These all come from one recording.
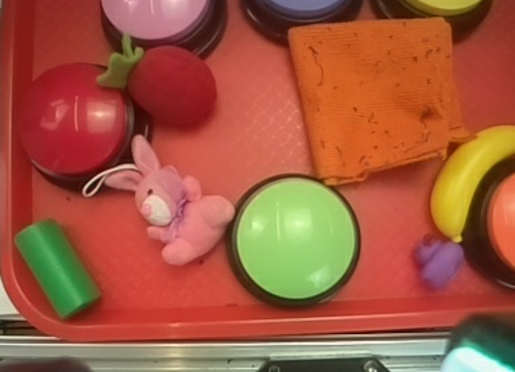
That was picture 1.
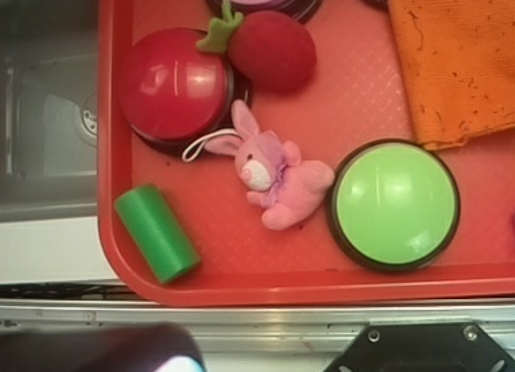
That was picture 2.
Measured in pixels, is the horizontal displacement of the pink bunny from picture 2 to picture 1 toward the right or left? left
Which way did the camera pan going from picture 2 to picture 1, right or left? right
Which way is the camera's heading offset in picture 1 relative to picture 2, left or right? right
